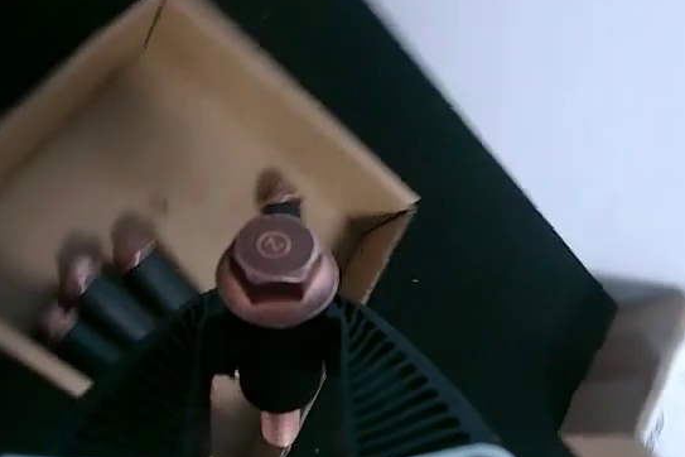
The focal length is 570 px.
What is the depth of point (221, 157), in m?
0.28
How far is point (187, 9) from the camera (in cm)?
25.6
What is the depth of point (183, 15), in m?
0.26
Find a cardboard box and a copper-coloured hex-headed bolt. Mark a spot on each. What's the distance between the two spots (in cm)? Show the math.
Cardboard box: pixel (632, 428), depth ≈ 31.9 cm
Copper-coloured hex-headed bolt: pixel (276, 272), depth ≈ 9.6 cm
Gap in the image plane ≈ 22.3 cm
Depth gap = 31.9 − 9.6 = 22.3 cm
Distance = √(gap in the image plane² + depth gap²) = √(22.3² + 22.3²) = 31.5 cm
